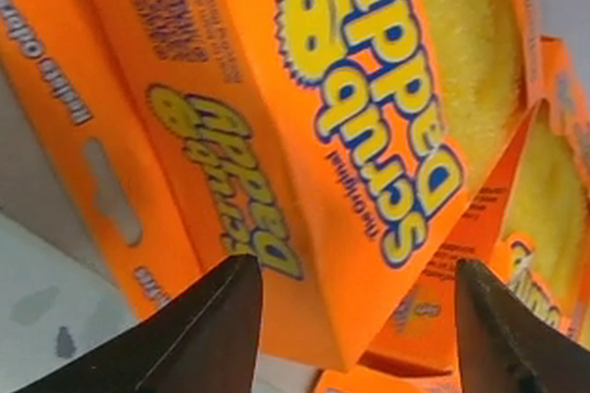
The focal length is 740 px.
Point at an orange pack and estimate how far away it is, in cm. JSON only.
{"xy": [34, 15], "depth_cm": 13.3}
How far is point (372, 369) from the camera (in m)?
0.228
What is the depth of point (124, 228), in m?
0.157
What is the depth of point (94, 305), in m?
0.232
